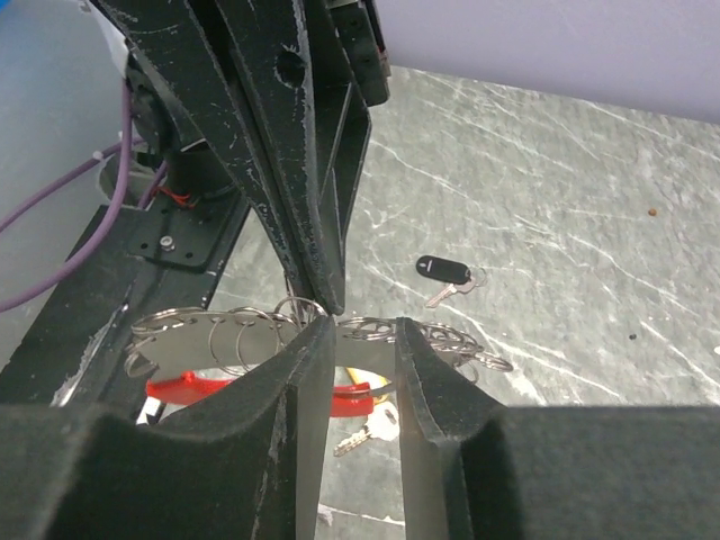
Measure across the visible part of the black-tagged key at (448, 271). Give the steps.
Actual size ≈ 4.9 cm
Endpoints: (416, 263), (470, 277)
Size in the image = √((470 - 416)² + (277 - 263)²) = 56 px
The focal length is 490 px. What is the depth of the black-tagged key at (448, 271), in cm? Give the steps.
Depth = focal length × actual size / size in the image = 490 × 4.9 / 56 = 42.9 cm
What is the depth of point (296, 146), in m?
0.14
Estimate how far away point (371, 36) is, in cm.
16.1
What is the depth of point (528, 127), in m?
0.56
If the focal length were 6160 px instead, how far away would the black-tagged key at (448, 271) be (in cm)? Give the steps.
Depth = focal length × actual size / size in the image = 6160 × 4.9 / 56 = 539.0 cm
